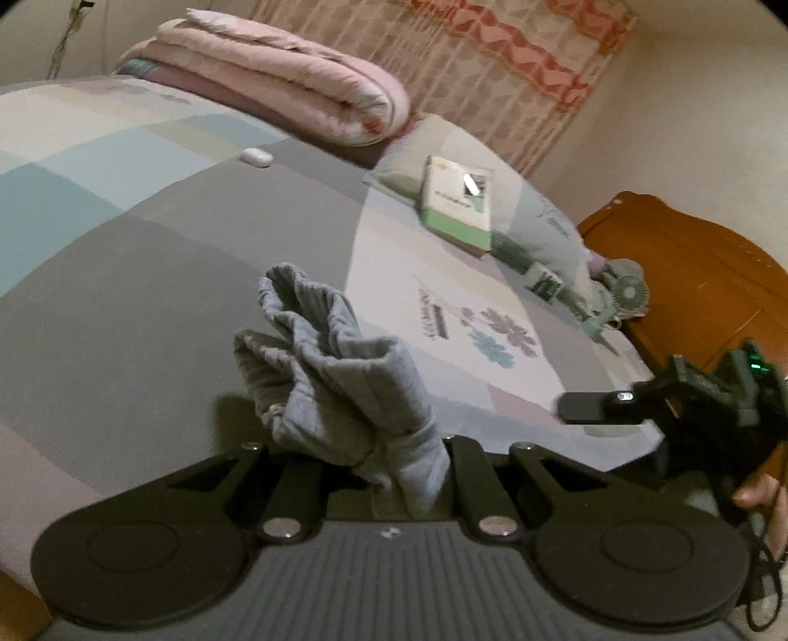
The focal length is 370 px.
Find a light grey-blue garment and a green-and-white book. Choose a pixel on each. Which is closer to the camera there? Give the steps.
Light grey-blue garment: pixel (335, 375), depth ≈ 8.9 cm
Green-and-white book: pixel (460, 205), depth ≈ 78.2 cm
Compare the depths: 8.9 < 78.2
Answer: light grey-blue garment
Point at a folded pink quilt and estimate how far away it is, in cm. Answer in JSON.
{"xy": [280, 74], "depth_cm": 74.7}
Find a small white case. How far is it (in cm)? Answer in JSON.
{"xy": [256, 157], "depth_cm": 51.2}
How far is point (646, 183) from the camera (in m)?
1.52
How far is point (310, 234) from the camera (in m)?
0.42
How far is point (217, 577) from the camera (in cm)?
4.3
